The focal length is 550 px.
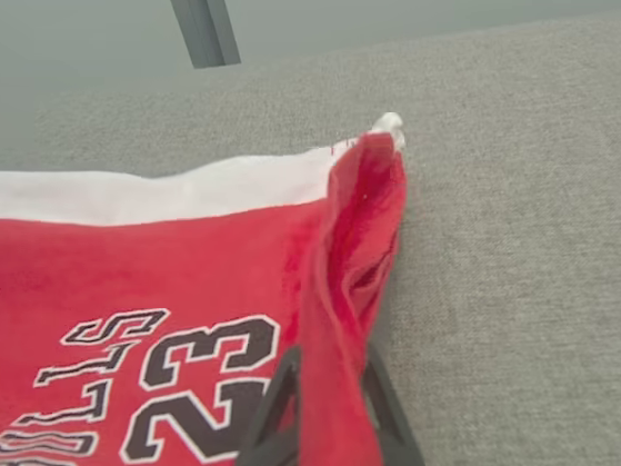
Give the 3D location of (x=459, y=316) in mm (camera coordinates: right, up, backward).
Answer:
(39, -22, -141)

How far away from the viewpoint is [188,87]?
0.299 metres

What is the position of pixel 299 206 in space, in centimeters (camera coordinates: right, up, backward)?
(-0.3, 0.8, -16.5)

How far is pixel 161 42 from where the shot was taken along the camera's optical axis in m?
0.639

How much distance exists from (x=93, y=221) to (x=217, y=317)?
0.066 m

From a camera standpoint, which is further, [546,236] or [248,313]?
[546,236]

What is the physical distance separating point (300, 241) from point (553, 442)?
0.255ft

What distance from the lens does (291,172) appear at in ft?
0.599

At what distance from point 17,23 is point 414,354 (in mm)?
660

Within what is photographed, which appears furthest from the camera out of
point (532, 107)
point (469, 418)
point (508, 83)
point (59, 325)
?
point (508, 83)

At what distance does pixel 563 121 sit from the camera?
0.685ft

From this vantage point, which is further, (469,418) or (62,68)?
(62,68)

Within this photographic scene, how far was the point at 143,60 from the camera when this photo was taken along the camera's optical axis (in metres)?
0.652

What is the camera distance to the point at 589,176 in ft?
0.588

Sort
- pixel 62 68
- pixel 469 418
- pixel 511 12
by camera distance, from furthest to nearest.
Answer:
pixel 62 68
pixel 511 12
pixel 469 418

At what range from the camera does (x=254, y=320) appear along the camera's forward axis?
128mm

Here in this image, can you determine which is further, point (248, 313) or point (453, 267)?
point (453, 267)

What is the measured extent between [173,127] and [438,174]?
0.417 ft

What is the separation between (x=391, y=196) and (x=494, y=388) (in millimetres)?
59

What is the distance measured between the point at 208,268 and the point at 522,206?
98 mm

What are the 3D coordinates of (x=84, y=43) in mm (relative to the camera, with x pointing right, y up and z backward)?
(-251, 208, -643)

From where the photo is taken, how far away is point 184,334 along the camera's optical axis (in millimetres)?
131

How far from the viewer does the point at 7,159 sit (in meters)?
0.260
